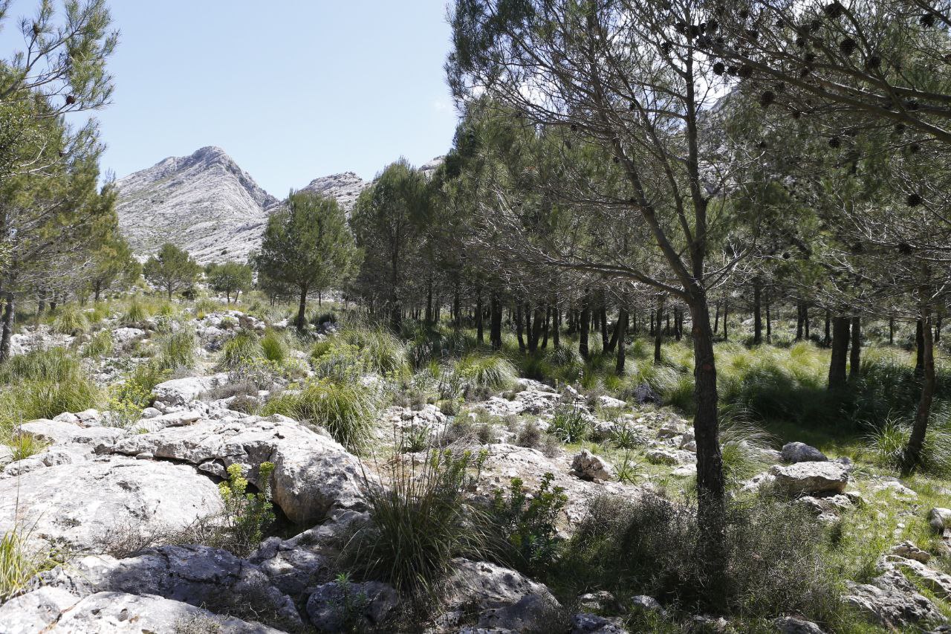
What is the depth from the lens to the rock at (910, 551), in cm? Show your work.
Opposite edges: (892, 547), (930, 558)
Real size across the line of sight: about 36.3 cm
Size in the image = sqrt((930 - 892)^2 + (558 - 547)^2) = 40 px
Focal length: about 500 px
Distance from the camera = focal length * real size / size in the image = 500 * 36.3 / 40 = 453.8 cm
